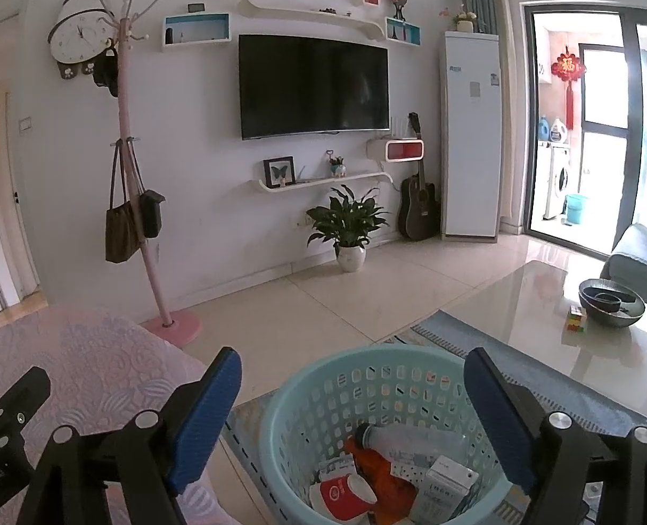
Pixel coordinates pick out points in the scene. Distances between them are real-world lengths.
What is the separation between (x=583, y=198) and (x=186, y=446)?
3898mm

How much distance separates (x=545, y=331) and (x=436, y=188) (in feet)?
6.503

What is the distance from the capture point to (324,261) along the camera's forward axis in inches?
88.57

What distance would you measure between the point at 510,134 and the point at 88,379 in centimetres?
285.7

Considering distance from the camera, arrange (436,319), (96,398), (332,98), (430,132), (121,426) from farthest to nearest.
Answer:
(430,132)
(332,98)
(436,319)
(96,398)
(121,426)

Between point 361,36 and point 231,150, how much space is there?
1197 mm

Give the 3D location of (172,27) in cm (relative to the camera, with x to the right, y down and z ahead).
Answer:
(-82.7, -122.3, 124.8)

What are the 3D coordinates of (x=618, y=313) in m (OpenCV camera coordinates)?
(0.872, 0.148, 0.669)

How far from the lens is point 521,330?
0.770m

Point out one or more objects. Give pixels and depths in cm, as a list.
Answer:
- bottle (409, 437): 38.8 cm
- bench (542, 296): 91.3 cm
- bowl (611, 301): 70.4 cm
- carton (444, 490): 27.8 cm
- cup (343, 496): 31.3 cm
- basket (383, 456): 37.8 cm

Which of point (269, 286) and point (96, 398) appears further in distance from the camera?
point (269, 286)

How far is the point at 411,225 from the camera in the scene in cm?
246.3

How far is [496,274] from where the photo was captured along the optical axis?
75.31 inches

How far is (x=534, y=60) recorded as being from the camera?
6.521 ft

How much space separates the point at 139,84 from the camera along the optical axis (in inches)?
51.36

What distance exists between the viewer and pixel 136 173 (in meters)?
1.297

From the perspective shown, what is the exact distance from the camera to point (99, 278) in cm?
146.6

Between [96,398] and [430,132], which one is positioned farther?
[430,132]
